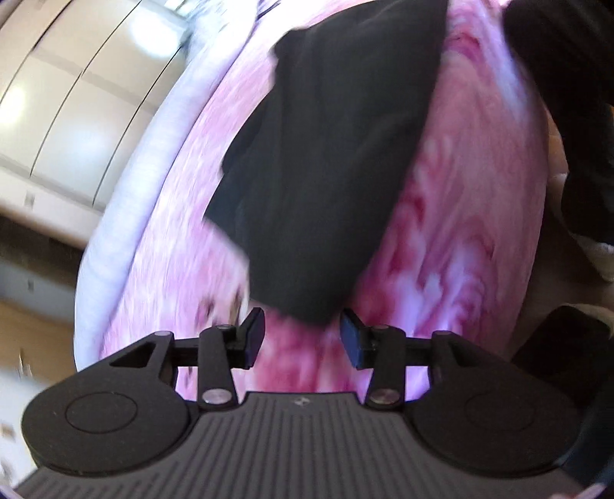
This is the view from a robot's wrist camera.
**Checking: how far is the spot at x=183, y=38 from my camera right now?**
Approx. 1488 millimetres

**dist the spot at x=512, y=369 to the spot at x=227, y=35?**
Approx. 1111 millimetres

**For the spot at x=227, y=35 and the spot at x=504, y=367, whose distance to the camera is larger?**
The spot at x=227, y=35

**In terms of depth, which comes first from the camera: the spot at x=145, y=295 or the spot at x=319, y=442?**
The spot at x=319, y=442

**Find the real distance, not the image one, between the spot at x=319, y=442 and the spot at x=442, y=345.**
Approx. 56 millimetres

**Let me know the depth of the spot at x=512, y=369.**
Approx. 61 millimetres

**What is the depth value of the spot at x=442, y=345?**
Approx. 83 millimetres

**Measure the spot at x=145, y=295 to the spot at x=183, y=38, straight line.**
Approx. 1987 millimetres

